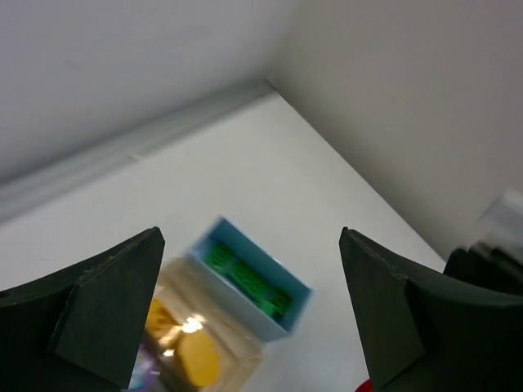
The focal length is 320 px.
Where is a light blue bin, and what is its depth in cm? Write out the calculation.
Position in the image: (234, 302)
Edges: (198, 241), (296, 323)
Span in pixels = √((296 − 198)² + (323 − 241)²) = 128 px
Physical span ≈ 17.9 cm
Distance = focal length × physical span / span in pixels = 320 × 17.9 / 128 = 44.8 cm
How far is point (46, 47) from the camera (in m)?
0.339
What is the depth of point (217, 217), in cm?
50.7
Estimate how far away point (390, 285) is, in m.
0.092
